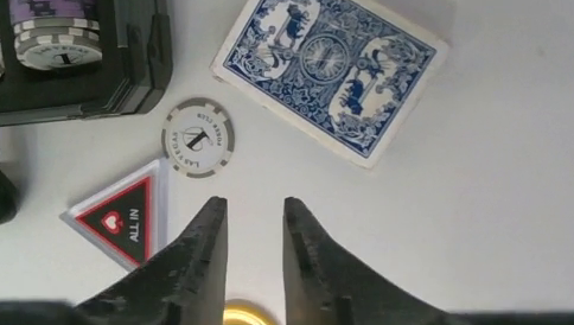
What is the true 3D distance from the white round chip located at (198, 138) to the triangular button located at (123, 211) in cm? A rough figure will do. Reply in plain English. I get 6 cm.
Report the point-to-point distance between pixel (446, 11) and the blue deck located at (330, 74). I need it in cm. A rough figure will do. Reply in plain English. Around 6 cm.
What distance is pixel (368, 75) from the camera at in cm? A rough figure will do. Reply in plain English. It's 22 cm away.
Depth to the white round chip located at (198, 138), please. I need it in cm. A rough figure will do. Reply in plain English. Depth: 26 cm.
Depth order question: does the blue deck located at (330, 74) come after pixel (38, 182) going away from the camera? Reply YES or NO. NO
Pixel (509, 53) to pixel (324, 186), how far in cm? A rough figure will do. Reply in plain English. My estimate is 10 cm.
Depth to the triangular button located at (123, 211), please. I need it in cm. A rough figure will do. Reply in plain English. I'd estimate 27 cm.
